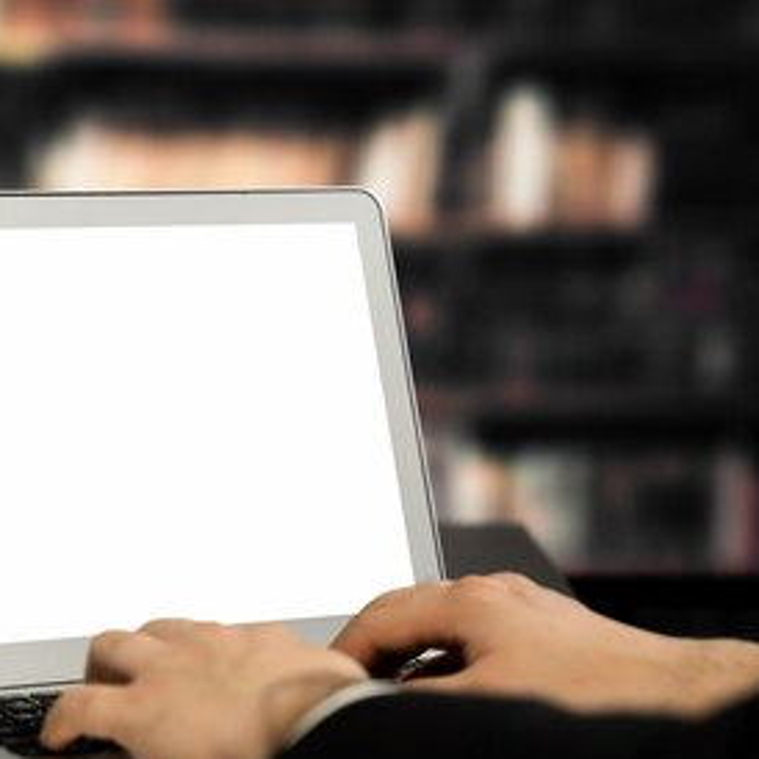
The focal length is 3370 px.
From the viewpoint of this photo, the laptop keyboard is 1.52 m away.
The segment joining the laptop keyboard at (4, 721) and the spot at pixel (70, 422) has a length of 0.20 m.
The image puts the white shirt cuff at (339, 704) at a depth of 1.33 m.
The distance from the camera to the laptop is 1.66 m.
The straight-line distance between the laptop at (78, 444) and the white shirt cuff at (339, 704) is 0.36 m.
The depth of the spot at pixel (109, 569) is 1.65 m.
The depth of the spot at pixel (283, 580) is 1.70 m.
